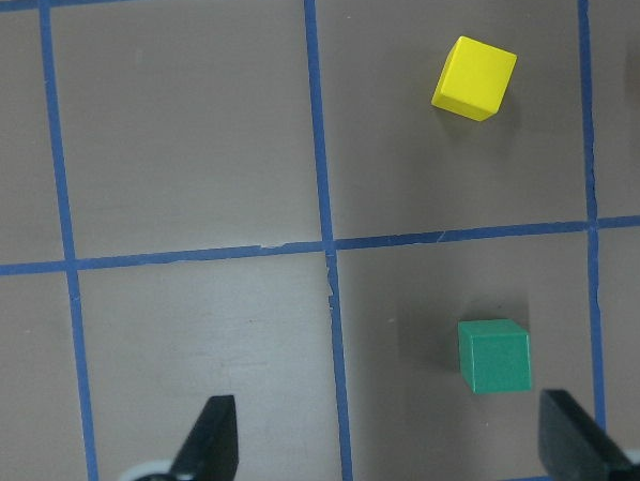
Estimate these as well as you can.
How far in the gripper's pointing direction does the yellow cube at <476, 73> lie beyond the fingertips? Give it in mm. Around 252mm
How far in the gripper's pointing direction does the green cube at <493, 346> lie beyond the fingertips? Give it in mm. Around 245mm
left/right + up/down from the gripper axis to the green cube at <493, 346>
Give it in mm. Right by 111mm and down by 69mm
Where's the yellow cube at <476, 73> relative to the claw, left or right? Right
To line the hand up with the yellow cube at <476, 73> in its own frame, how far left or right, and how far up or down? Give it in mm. Right by 92mm and up by 153mm
